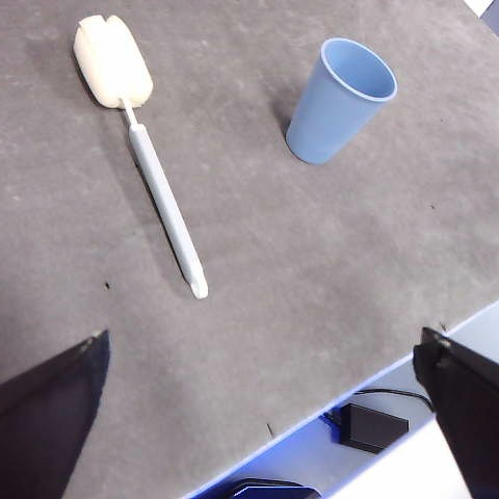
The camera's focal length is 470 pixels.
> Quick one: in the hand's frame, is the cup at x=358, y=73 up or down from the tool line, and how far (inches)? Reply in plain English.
The TCP, moving up or down in the gripper's frame to center on the cup at x=358, y=73, needs to go 2.8 in up.
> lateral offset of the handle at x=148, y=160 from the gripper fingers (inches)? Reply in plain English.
The lateral shift required before the jaws line up with the handle at x=148, y=160 is 4.0 in to the left.
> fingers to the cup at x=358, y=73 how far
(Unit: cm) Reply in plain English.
Measured from the fingertips, the cup at x=358, y=73 is 43.6 cm away.
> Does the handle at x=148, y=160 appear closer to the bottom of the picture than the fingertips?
No.
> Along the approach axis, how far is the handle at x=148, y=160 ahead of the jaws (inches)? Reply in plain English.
The gripper's remaining advance to be level with the handle at x=148, y=160 is 11.6 in.
